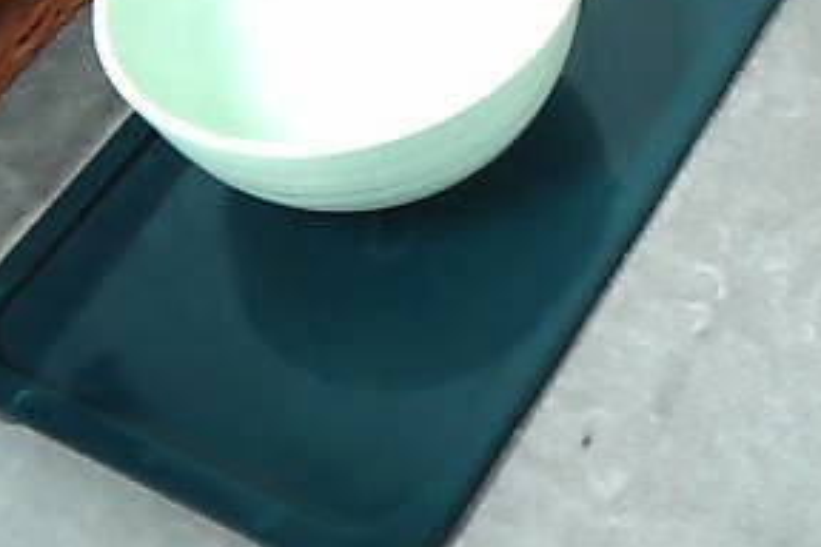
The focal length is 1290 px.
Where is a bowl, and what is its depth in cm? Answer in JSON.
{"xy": [334, 9], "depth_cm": 39.1}
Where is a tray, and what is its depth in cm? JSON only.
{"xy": [315, 380], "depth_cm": 34.4}
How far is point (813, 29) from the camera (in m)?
0.390
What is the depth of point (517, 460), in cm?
32.9
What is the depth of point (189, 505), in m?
0.326
